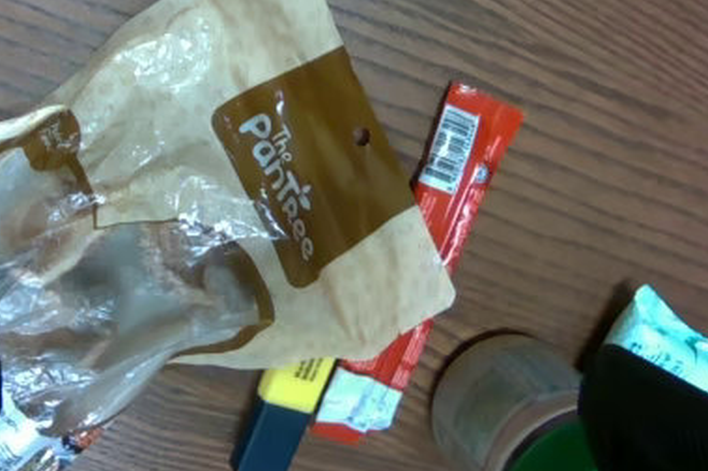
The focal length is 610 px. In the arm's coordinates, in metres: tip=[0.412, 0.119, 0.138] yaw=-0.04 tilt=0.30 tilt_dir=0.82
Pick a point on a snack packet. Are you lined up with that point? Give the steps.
Snack packet: at (146, 227)
Going straight down, the gripper lands at: (227, 187)
Offset right in the picture ≈ -0.027 m
Offset up in the picture ≈ -0.014 m
Picture right, in the arm's axes = (cos(yaw), sin(yaw)) = (cos(-0.04), sin(-0.04)) = (0.999, -0.040)
Picture up, in the arm's axes = (-sin(yaw), cos(yaw)) = (0.040, 0.999)
Move = offset right · picture right + offset up · picture up = -0.027 · (0.999, -0.040) + (-0.014) · (0.040, 0.999) = (-0.028, -0.013) m
Goal = tip + move = (0.412, 0.119) + (-0.028, -0.013) = (0.384, 0.106) m
Distance to move = √((-0.028)² + (-0.013)²) = 0.031 m
Lined up (within 0.02 m)? 0.031 ≥ 0.02, so no
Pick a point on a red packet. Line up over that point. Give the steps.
Red packet: at (479, 122)
Going straight down, the gripper lands at: (227, 187)
Offset right in the picture ≈ 0.101 m
Offset up in the picture ≈ 0.016 m
Picture right, in the arm's axes = (cos(yaw), sin(yaw)) = (cos(-0.04), sin(-0.04)) = (0.999, -0.040)
Picture up, in the arm's axes = (-sin(yaw), cos(yaw)) = (0.040, 0.999)
Move = offset right · picture right + offset up · picture up = 0.101 · (0.999, -0.040) + 0.016 · (0.040, 0.999) = (0.102, 0.012) m
Goal = tip + move = (0.412, 0.119) + (0.102, 0.012) = (0.514, 0.131) m
Distance to move = √(0.102² + 0.012²) = 0.103 m
Already lined up (within 0.02 m)? 0.103 ≥ 0.02, so no
